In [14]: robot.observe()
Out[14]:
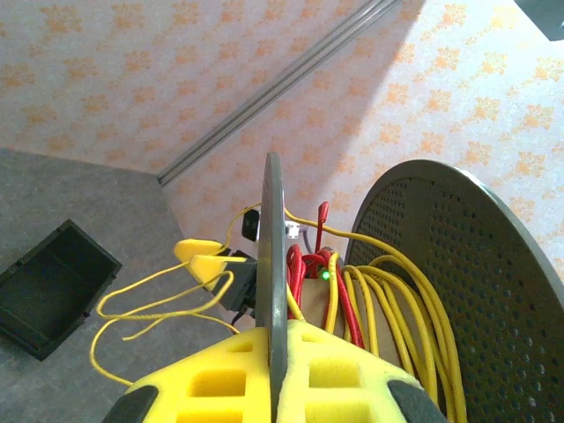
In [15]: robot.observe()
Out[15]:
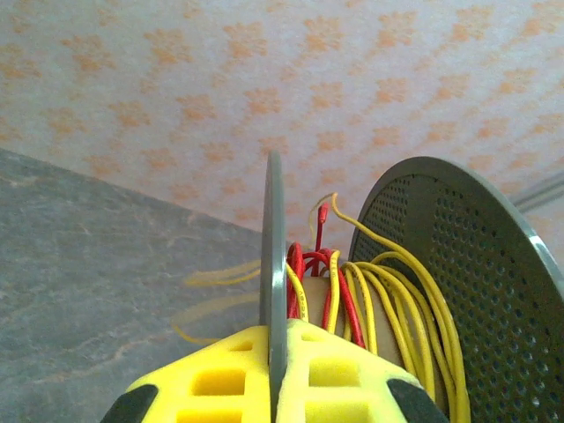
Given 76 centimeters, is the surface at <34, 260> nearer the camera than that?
Yep
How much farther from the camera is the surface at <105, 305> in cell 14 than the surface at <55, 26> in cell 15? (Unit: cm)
25.3 centimeters
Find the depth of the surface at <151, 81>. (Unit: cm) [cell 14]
69.1 centimeters
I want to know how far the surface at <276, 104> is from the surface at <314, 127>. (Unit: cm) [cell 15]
7.9 centimeters
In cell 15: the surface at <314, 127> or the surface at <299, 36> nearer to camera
The surface at <299, 36>
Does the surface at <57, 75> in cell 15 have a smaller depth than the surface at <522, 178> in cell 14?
Yep
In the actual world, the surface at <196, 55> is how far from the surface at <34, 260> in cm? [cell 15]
35.2 centimeters
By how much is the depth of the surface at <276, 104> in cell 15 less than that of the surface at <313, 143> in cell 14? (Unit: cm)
37.7 centimeters
